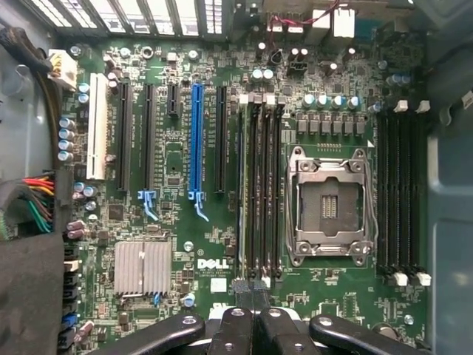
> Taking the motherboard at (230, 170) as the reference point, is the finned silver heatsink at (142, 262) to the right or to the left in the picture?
Left
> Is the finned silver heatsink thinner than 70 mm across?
Yes
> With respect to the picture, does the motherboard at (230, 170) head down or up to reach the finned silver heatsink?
Down
